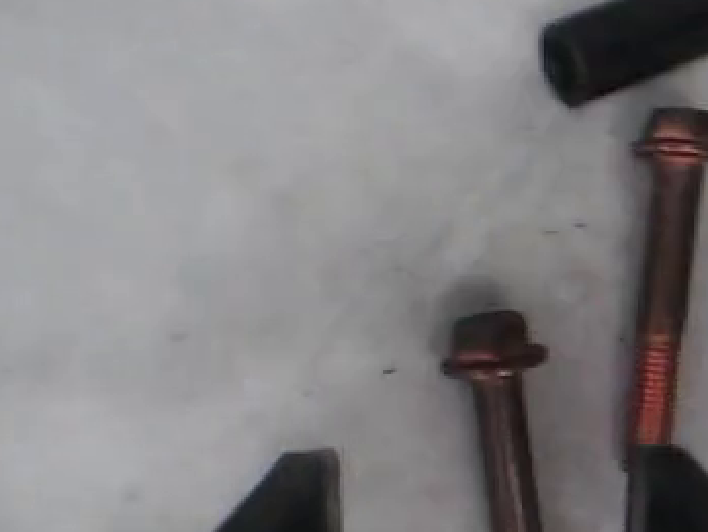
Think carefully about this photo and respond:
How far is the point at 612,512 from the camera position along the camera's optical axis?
0.666 ft

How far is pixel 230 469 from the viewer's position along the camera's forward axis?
0.192 m

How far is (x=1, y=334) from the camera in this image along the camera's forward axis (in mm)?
186

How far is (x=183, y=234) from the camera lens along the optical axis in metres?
0.191

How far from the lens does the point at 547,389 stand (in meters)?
0.201

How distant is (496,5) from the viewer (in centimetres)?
20.1

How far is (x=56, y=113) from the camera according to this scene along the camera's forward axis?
0.618ft

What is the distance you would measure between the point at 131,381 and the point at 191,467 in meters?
0.019

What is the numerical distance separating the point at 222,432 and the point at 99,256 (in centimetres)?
3.9

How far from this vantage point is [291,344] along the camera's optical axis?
0.194m

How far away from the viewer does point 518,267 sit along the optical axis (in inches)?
7.91

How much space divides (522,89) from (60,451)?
0.361 feet

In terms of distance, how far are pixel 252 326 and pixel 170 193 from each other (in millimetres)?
29

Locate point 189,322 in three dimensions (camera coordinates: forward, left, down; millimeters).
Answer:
(191, 30, 10)

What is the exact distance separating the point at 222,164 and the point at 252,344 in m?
0.034

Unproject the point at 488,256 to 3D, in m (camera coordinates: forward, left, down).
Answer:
(0.200, -0.027, -0.002)

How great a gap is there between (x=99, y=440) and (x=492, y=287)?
3.06 inches

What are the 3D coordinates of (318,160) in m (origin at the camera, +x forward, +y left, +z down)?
(0.195, 0.007, -0.020)
